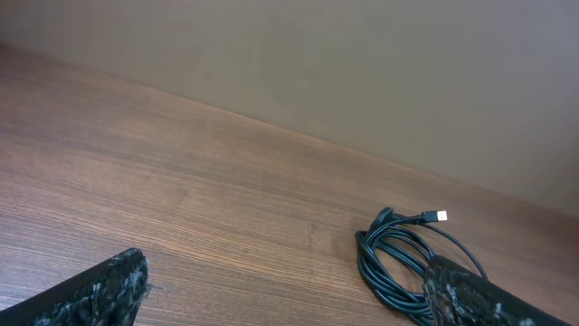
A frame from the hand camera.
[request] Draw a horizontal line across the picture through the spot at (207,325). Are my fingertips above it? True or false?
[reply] true
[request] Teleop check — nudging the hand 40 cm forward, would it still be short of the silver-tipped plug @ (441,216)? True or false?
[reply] false
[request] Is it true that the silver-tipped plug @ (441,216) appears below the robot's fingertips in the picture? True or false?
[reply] false
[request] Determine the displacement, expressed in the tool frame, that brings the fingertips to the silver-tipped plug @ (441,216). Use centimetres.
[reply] right by 20.6 cm, then down by 16.8 cm, then forward by 25.6 cm
